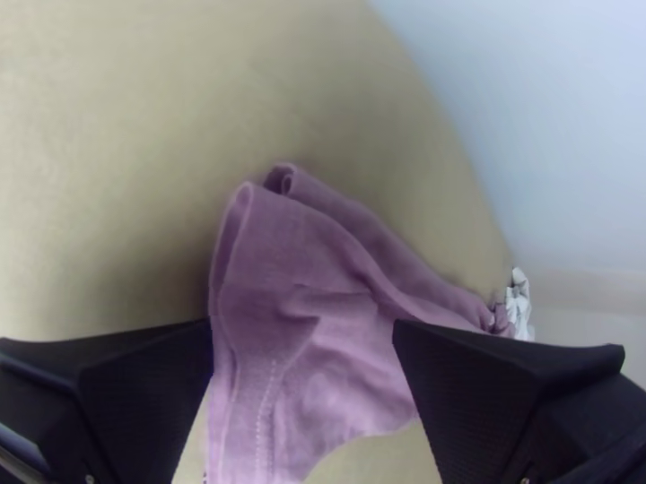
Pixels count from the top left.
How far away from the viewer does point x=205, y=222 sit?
0.105 m.
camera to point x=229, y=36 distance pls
0.105 m.
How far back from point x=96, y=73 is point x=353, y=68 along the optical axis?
0.096 m.
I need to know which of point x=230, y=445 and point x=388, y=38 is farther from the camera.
Point x=388, y=38.
